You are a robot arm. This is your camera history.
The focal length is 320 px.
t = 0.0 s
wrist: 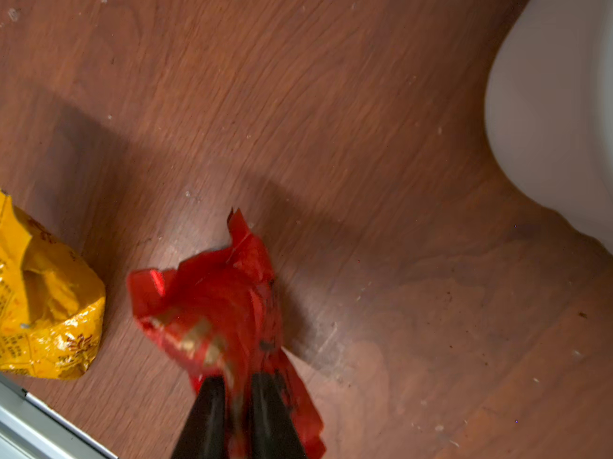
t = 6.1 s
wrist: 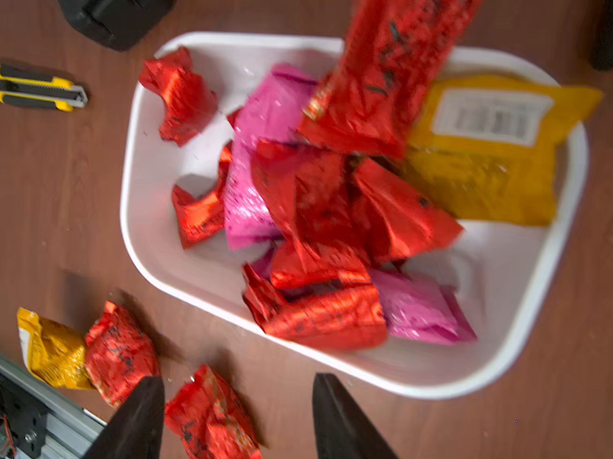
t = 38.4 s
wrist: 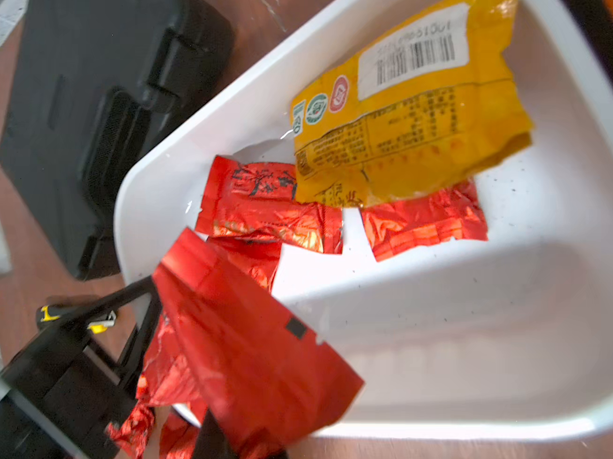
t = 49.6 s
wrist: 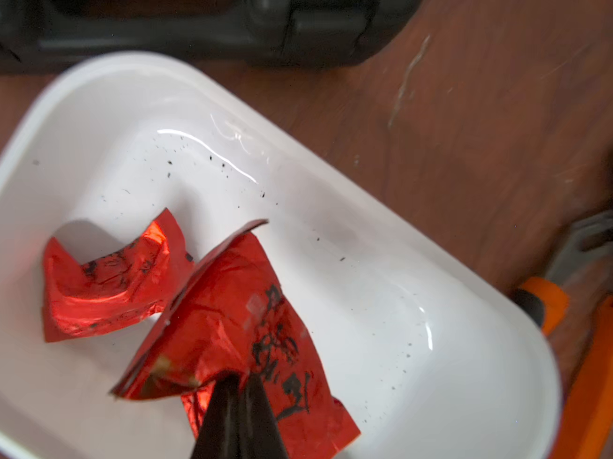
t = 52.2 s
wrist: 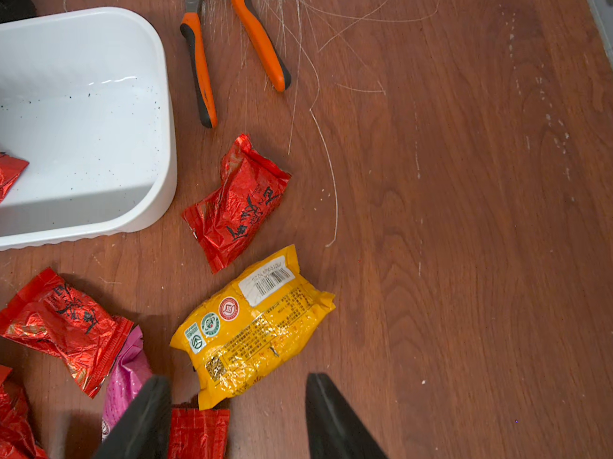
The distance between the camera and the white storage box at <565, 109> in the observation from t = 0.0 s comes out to 86 mm.
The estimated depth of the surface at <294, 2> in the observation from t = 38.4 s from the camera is 202 mm.
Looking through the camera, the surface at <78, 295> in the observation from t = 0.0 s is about 100 mm away.
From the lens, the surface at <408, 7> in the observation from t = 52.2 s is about 319 mm away.
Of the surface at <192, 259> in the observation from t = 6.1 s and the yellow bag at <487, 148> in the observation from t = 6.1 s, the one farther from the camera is the surface at <192, 259> in the observation from t = 6.1 s.
